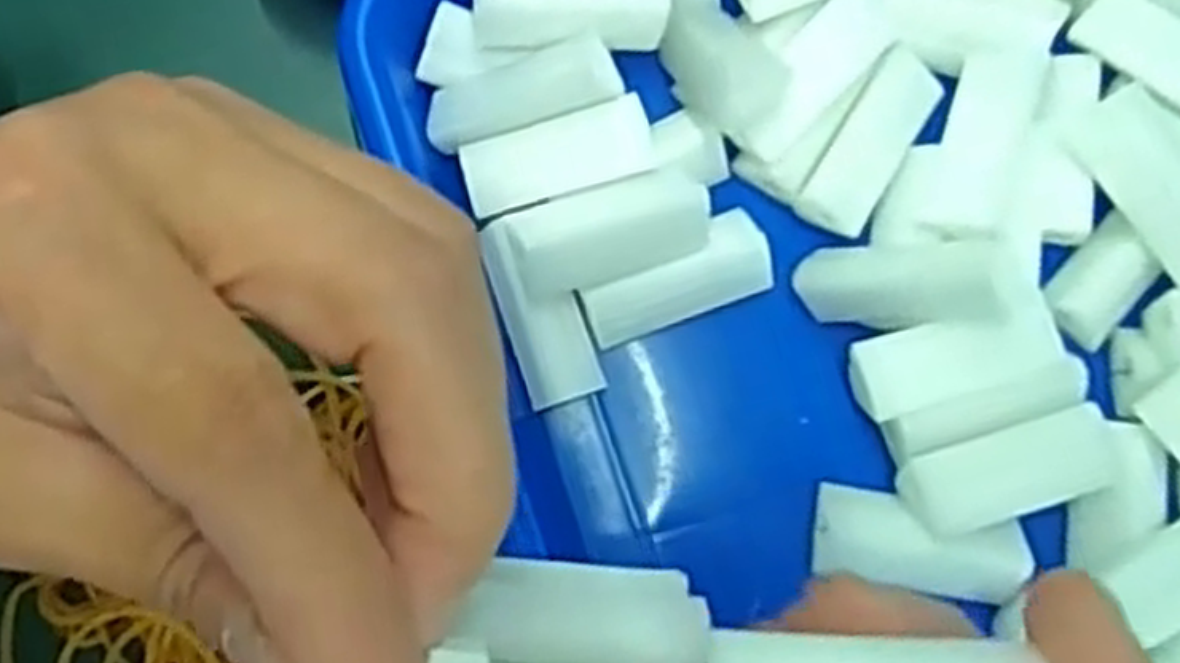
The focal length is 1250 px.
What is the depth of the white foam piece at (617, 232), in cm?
29.4
